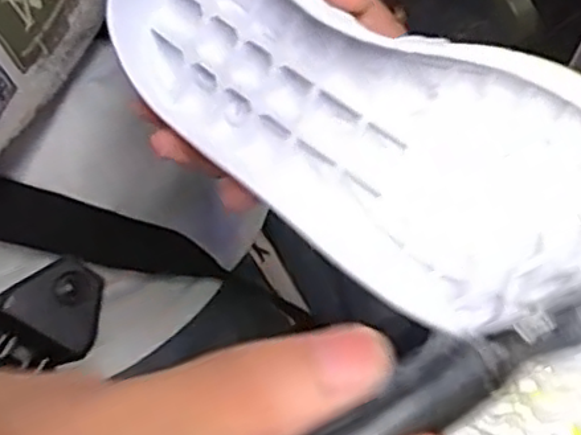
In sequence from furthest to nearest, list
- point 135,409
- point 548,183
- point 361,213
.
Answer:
1. point 361,213
2. point 548,183
3. point 135,409

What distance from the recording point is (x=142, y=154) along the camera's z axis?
18.50 inches

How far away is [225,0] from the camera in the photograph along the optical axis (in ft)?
0.856

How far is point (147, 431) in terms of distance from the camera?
5.51 inches

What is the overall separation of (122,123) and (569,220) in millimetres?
316

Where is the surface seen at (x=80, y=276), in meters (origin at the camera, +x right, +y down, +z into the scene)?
(-0.073, 0.021, 0.286)

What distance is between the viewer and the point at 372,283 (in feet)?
0.762

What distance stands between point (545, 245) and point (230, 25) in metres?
0.124

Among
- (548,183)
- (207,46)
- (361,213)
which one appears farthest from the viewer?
(207,46)

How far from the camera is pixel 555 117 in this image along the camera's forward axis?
0.667 ft

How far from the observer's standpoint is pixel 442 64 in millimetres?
219

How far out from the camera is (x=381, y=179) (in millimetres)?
234

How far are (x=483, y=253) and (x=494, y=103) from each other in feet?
0.138

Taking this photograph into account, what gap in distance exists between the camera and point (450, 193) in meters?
0.222

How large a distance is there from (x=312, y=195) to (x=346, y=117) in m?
0.026

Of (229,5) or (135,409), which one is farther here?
(229,5)

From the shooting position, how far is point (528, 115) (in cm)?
20.8

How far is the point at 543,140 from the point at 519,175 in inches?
0.45

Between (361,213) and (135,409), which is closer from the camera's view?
(135,409)

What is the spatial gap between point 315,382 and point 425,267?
96 mm

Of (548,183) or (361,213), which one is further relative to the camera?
(361,213)

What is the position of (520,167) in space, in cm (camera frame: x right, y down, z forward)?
(6.4, -1.4, 21.0)

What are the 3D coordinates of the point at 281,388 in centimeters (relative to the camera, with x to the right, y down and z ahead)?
(-0.1, 3.1, 14.1)
